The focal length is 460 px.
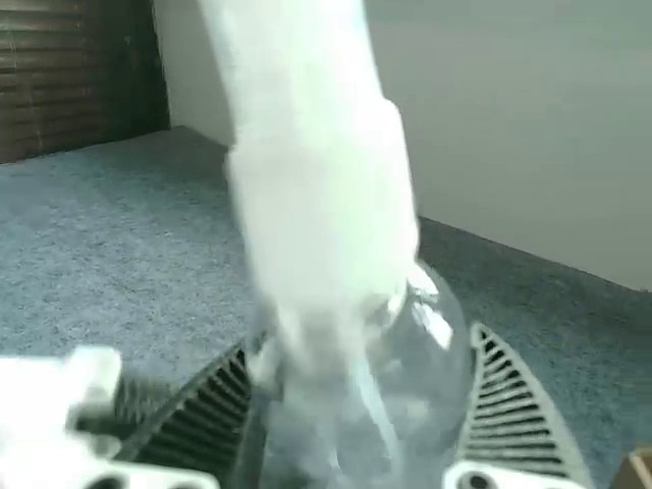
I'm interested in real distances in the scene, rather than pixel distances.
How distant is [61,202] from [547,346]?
52.0 centimetres

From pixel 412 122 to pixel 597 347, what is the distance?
356mm

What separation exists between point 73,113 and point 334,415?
2.619 feet

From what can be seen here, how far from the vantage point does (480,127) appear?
21.91 inches

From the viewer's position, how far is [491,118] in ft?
1.788

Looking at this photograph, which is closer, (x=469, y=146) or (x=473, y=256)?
(x=473, y=256)

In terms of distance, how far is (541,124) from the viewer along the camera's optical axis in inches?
20.20

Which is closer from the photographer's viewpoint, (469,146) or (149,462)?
(149,462)

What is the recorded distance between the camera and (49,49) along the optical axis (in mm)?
671

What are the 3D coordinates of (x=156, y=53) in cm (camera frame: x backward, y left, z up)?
(-82.5, 32.6, 34.2)

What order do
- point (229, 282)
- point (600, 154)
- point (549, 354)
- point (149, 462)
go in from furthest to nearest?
1. point (600, 154)
2. point (229, 282)
3. point (549, 354)
4. point (149, 462)

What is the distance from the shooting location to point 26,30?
0.637m

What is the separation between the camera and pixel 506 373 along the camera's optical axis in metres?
0.097

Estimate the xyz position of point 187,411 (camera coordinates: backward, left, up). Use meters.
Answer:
(-0.087, 0.028, -0.031)

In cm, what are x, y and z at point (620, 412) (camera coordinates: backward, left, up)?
(-32.2, -19.8, -11.7)

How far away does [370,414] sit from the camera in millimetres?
91

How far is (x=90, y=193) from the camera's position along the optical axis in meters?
0.544

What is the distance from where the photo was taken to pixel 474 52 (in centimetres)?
53.1

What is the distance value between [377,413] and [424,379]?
1.2 cm

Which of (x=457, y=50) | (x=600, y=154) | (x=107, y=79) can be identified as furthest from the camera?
(x=107, y=79)

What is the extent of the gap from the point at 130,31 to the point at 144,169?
318 mm

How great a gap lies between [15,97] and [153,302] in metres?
0.476

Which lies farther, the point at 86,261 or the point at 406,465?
the point at 86,261
